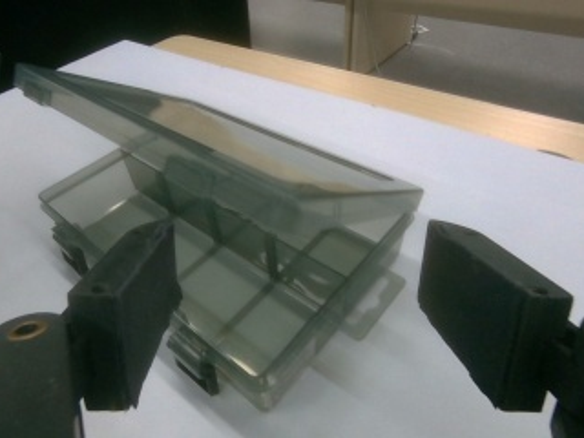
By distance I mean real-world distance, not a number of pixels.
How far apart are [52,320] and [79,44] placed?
1160mm

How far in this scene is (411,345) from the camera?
0.697 ft

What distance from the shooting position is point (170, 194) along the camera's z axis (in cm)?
26.7

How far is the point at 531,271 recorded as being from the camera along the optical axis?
7.8 cm

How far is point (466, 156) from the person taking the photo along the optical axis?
0.328m

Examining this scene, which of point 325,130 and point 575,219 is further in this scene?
point 325,130

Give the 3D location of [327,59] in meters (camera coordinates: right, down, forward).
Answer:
(0.177, -0.810, 2.026)

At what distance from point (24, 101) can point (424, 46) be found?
82.43 inches

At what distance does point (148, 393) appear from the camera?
0.637 ft

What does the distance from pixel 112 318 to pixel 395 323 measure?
184mm

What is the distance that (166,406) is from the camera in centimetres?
19.0

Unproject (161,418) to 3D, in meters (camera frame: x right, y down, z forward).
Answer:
(-0.063, 0.096, 0.186)

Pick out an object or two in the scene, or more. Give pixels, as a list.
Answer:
- lid (243, 154)

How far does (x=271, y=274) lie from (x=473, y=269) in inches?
6.52

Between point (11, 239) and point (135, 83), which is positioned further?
point (135, 83)

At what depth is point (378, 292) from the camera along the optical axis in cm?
19.4

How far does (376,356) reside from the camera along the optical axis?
208 millimetres

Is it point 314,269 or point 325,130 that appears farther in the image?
point 325,130
